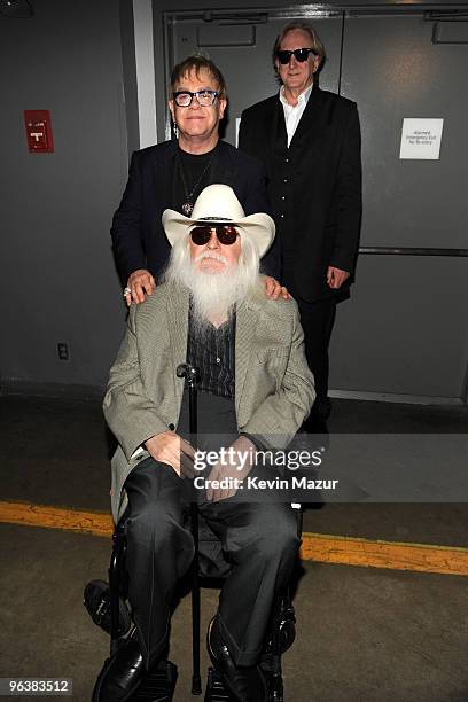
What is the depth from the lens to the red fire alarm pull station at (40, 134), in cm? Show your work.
Opposite edges: (36, 110), (41, 153)
Actual size parallel to the image plane ≈ 30.8 cm
Apparent size = √((41 - 36)² + (153 - 110)²) = 43 px
Focal length ≈ 540 px
Distance from the camera = focal length × actual size / apparent size = 540 × 30.8 / 43 = 386.8 cm
